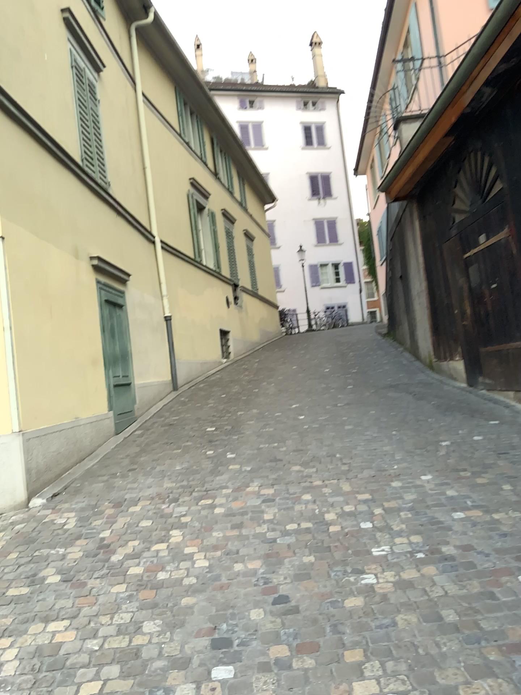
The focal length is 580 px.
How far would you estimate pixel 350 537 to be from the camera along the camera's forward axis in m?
3.51

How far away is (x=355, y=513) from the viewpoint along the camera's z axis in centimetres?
389

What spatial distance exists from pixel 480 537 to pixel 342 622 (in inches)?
44.9

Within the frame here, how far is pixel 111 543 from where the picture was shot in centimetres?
374

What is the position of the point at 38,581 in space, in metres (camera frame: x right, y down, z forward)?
(-1.27, 1.34, 3.31)

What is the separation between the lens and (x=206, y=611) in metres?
2.83

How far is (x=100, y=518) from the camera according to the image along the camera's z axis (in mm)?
4195

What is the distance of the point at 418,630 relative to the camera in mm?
2498

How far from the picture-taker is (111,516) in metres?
4.23

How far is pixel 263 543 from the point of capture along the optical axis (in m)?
3.55

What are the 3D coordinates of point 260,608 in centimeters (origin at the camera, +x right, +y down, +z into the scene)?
(-1, 127, 280)

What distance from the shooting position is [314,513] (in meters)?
3.97

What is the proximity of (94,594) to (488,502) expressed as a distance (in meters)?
2.51

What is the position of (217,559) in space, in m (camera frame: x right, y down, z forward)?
(-0.26, 1.24, 3.38)
